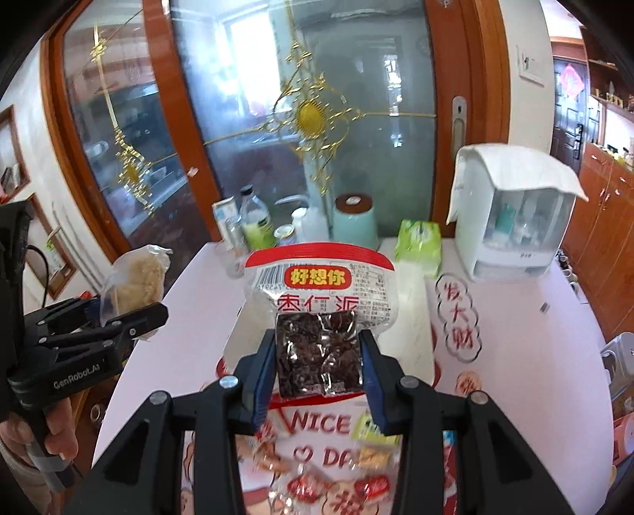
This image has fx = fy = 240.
Depth of the bin at <412, 317> from the viewer (cm)?

43.4

What's the distance from my viewpoint to the date pack at <321, 313> (cm)?

10.9

Of the spot at pixel <443, 309> and the spot at pixel <465, 357>, which sits deeper in the scene?

spot at pixel <443, 309>

Compare the depth of the spot at pixel <484, 363> and the spot at pixel <358, 216>; which is closer to the camera?

spot at pixel <484, 363>

Could you estimate how far the spot at pixel <308, 187> is from the camera (cm)?

60.4

